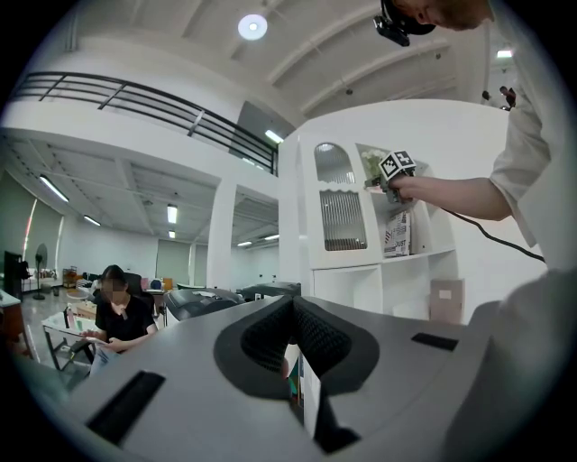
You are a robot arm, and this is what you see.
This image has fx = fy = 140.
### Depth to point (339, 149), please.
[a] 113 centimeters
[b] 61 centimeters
[b] 61 centimeters

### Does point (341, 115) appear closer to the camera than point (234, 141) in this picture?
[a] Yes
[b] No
[a] Yes

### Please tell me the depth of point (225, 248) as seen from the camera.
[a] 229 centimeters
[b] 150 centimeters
[b] 150 centimeters

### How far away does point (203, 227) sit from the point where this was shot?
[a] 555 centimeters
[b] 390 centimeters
[b] 390 centimeters

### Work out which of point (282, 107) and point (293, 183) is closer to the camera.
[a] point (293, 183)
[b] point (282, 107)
[a] point (293, 183)

